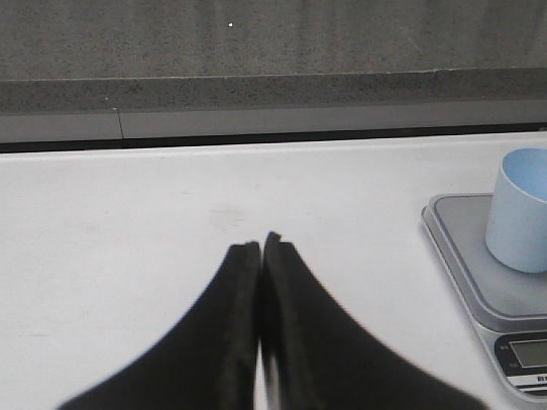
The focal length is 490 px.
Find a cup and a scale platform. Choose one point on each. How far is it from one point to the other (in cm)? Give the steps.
Cup: pixel (536, 209), depth ≈ 36.5 cm
Scale platform: pixel (525, 314), depth ≈ 37.8 cm
Offset in the image plane ≈ 8.1 cm
Depth offset = 37.8 - 36.5 = 1.3 cm
Distance = √(offset in the image plane² + depth offset²) = √(8.1² + 1.3²) = 8.2 cm
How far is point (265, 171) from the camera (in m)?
0.58
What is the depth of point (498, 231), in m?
0.41
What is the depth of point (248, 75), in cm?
56.1
